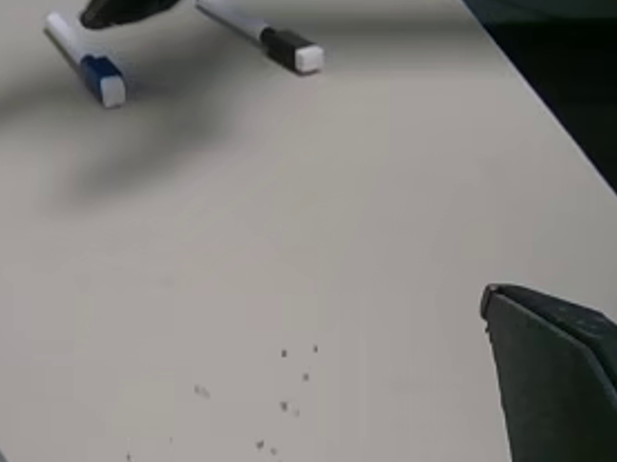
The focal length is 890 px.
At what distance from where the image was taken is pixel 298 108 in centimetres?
39.7

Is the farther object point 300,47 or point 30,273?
point 300,47

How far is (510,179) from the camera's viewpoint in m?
0.34

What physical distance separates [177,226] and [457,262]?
3.81 inches

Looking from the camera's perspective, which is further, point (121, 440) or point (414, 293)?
point (414, 293)

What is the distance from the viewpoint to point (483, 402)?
24.3 cm

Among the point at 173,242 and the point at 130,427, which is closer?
the point at 130,427

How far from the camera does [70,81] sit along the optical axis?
42.5 cm

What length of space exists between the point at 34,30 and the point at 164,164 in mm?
182

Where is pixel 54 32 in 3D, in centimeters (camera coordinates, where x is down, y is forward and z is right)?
(-10.7, 46.2, -13.6)

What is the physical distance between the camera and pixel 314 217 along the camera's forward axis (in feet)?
1.05

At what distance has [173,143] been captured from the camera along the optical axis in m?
0.37

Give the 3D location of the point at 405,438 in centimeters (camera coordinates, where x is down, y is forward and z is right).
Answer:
(5.3, 23.0, 2.4)

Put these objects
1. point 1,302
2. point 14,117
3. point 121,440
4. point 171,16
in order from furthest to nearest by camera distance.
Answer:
point 171,16, point 14,117, point 1,302, point 121,440

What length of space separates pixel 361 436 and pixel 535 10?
7.720ft

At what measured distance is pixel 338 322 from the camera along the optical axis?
0.887ft

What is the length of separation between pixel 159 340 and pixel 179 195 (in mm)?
86

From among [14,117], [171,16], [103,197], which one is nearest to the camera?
[103,197]

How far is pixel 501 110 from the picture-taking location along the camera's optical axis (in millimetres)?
394

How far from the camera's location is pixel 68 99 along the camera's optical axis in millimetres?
408

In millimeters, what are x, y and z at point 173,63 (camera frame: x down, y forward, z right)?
(-85, 442, -69)

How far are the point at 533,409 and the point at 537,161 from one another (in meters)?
0.25

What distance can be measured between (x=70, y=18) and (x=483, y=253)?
30.2cm
